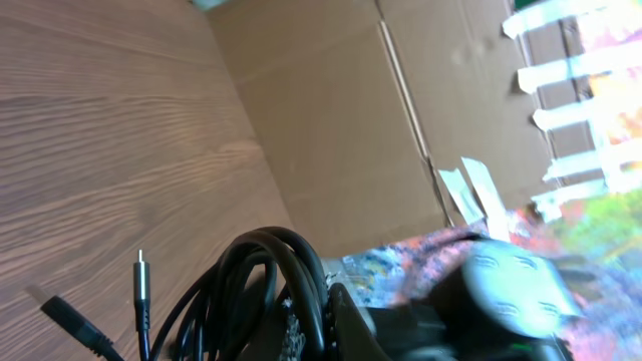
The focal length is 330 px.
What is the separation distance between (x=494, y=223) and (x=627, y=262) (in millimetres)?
365

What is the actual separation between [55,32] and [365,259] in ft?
2.872

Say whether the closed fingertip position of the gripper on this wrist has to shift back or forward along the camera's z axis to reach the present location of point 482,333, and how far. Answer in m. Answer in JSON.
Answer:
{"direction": "forward", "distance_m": 0.082}

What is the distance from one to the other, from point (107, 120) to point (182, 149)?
15.0 cm

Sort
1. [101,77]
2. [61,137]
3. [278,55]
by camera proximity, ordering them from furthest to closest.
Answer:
[278,55] > [101,77] > [61,137]

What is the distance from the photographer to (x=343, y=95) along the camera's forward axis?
2.918 feet

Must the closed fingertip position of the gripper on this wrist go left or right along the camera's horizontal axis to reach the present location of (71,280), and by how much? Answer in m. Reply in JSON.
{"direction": "left", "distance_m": 0.263}

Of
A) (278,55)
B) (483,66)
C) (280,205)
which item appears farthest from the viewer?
(280,205)

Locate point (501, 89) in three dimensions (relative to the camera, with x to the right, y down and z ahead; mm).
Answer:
(454, -231, 821)

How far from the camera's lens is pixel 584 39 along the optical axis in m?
0.764

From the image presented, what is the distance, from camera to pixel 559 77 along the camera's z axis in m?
0.792

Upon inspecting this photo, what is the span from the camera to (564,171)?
845mm

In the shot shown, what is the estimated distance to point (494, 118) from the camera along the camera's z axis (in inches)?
33.11

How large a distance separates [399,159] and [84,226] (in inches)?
28.81

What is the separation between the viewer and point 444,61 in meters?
0.826

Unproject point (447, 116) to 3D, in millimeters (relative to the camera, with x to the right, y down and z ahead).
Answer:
(332, -169, 858)

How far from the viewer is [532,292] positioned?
175 millimetres

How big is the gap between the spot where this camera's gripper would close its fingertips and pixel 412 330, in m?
0.139

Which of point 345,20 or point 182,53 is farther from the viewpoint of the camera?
point 345,20

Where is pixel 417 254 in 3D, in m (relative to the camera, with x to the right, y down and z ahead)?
(0.286, 0.219, 0.973)

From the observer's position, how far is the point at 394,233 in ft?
3.148

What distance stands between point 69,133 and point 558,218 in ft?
3.535

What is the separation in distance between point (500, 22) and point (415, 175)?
0.427 metres

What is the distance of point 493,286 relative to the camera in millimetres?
174

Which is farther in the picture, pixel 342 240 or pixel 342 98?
pixel 342 240

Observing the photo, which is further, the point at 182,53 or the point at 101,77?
the point at 182,53

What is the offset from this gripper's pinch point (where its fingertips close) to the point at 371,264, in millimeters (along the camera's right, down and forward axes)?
(154, 224, 913)
